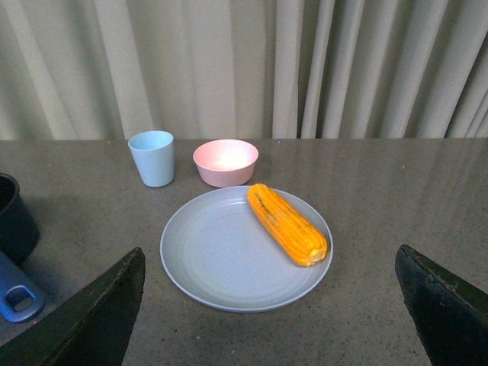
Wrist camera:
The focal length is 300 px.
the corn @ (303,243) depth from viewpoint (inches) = 15
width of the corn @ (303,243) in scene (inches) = 2
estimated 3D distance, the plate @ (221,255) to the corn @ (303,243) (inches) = 4
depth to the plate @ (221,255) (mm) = 407
